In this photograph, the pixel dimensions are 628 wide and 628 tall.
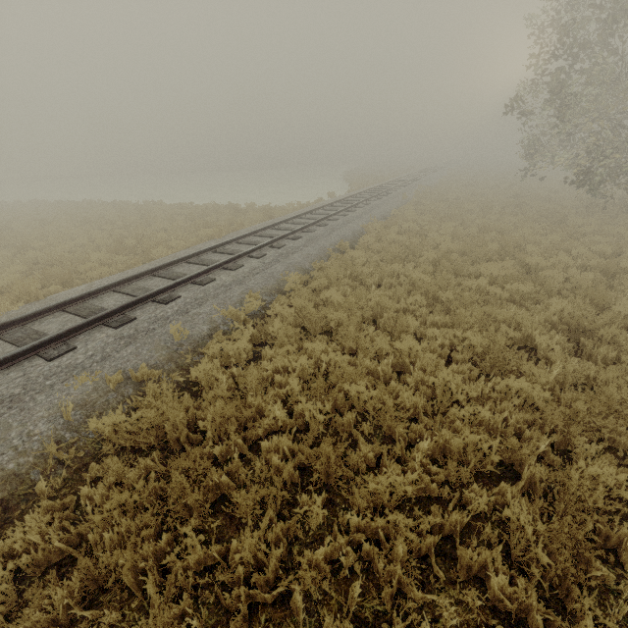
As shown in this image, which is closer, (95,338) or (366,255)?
(95,338)

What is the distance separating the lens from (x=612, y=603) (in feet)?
9.52

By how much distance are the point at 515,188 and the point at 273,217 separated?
731 inches

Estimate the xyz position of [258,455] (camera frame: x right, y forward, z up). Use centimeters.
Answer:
(-78, 444, -201)

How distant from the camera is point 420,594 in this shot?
110 inches

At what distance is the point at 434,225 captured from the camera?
46.3 ft

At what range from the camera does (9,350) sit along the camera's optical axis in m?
5.85

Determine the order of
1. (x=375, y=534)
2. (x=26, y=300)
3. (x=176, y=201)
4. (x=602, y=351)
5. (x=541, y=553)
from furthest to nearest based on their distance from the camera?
1. (x=176, y=201)
2. (x=26, y=300)
3. (x=602, y=351)
4. (x=375, y=534)
5. (x=541, y=553)

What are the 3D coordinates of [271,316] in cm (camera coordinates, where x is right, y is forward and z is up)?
(-100, 734, -6)

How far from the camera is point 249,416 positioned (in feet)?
14.6

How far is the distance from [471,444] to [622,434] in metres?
2.29

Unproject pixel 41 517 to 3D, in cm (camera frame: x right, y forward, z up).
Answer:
(-297, 343, -222)

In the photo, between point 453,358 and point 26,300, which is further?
point 26,300

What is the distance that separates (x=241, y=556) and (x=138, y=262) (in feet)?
33.1

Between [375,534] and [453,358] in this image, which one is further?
[453,358]

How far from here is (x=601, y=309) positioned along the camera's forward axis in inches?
294

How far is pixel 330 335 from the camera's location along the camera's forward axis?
7227 mm

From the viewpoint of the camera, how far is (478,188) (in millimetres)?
25203

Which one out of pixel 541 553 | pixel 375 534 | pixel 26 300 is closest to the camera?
pixel 541 553

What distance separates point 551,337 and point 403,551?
5676 mm

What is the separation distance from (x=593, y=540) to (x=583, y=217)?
1613 centimetres
